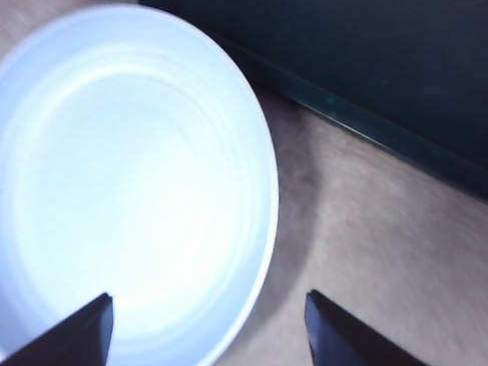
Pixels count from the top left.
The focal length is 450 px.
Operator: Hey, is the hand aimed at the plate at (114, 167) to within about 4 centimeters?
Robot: No
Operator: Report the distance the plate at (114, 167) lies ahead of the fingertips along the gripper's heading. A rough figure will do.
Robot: 14 centimeters
